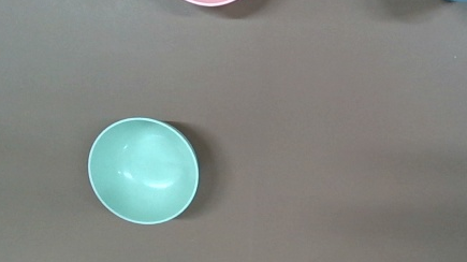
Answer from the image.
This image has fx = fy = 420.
For the green bowl seen at (142, 162) to be deleted by the crop, which half of the frame should be trimmed off, left or right? -> left
If the image were rotated by two quarter turns, would the green bowl seen at (142, 162) sit on the left or right? -> right
